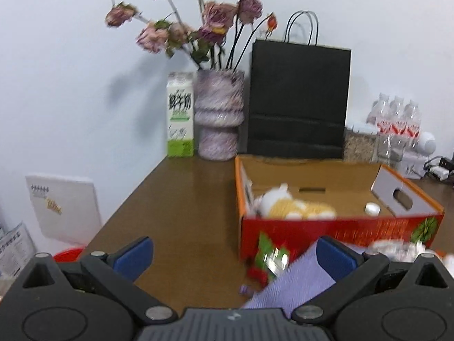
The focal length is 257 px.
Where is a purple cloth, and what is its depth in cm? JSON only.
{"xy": [296, 283], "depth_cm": 22.8}
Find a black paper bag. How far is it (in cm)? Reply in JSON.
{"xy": [299, 102], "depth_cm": 62.9}
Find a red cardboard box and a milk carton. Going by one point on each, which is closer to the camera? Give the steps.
Red cardboard box: at (341, 231), depth ≈ 30.4 cm
Milk carton: at (180, 114), depth ≈ 67.5 cm
Comparison: 30.4 < 67.5
Answer: red cardboard box
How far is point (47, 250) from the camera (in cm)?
107.5
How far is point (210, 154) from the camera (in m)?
0.698
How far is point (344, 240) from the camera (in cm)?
31.0
